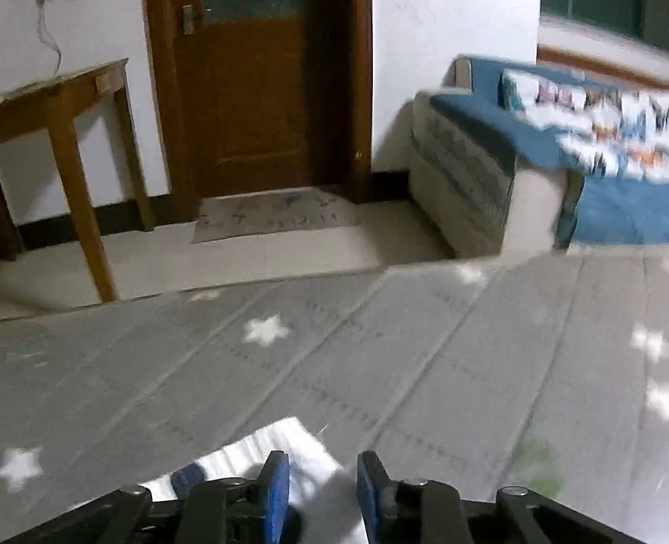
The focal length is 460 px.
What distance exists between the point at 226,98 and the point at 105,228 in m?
0.797

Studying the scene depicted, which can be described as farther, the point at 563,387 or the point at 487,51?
the point at 487,51

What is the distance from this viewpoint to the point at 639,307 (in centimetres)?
25.7

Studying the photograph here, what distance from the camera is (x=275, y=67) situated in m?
1.882

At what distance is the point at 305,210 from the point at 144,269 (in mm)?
721

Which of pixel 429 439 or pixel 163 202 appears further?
pixel 163 202

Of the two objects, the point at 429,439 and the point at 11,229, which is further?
the point at 11,229

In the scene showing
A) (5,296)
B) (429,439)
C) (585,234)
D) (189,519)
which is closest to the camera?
(189,519)

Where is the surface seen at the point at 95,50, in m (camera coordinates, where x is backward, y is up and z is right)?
(-1.502, 0.936, -0.932)

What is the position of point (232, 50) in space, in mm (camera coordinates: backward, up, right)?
(-1812, 994, -431)

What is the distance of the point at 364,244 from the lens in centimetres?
171.9

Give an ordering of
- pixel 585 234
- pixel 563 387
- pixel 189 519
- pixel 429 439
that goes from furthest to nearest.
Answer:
pixel 585 234, pixel 563 387, pixel 429 439, pixel 189 519

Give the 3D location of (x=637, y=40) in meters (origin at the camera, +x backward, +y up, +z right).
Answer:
(-2.349, 1.721, 2.064)

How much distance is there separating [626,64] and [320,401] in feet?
9.833

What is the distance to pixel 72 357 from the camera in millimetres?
222

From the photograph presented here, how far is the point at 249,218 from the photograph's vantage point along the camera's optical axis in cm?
193.9

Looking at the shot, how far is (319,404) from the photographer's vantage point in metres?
0.195

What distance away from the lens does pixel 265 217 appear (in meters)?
1.935

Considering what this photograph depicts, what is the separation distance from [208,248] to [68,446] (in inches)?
63.87

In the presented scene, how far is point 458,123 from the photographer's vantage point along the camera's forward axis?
4.610ft

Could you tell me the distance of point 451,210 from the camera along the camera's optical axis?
5.079 ft

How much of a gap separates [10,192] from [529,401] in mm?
2204

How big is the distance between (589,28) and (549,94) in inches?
41.80
